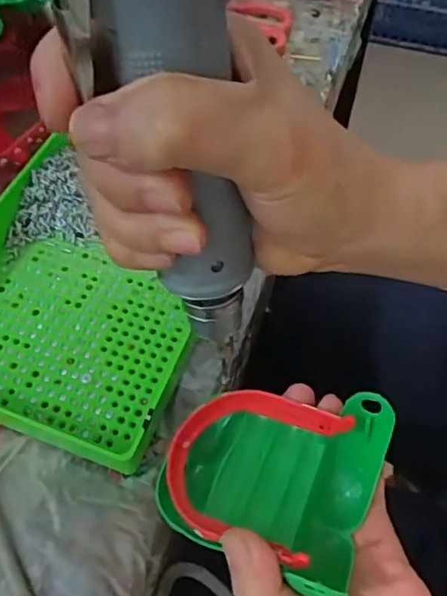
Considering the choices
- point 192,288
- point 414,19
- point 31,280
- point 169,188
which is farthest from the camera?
point 414,19

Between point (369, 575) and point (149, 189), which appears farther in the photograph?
point (369, 575)

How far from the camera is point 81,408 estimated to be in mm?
306

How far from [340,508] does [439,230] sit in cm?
14.9

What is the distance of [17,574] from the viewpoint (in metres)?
0.264

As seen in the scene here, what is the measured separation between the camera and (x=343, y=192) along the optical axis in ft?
0.565

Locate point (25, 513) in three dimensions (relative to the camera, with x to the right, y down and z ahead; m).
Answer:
(-0.099, 0.108, 0.284)

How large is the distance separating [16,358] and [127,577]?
0.132 metres

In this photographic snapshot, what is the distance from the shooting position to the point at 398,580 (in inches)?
10.29

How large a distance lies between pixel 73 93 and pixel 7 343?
20.8cm

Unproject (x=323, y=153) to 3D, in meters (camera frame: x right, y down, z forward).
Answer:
(0.029, -0.042, 0.166)

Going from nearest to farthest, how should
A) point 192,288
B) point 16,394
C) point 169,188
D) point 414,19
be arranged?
point 169,188
point 192,288
point 16,394
point 414,19

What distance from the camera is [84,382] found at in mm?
314

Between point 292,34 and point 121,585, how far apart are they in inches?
18.73

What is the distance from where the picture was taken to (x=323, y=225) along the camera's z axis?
17.6 cm

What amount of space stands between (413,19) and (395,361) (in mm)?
1784

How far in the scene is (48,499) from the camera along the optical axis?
28.9 cm

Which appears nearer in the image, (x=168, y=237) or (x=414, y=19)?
(x=168, y=237)

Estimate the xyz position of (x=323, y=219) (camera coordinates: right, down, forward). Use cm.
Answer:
(3.1, -2.4, 17.3)

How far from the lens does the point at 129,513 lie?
0.289 m

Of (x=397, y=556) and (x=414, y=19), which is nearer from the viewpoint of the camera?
(x=397, y=556)

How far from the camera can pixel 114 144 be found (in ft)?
0.480

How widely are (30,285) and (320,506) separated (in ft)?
0.696
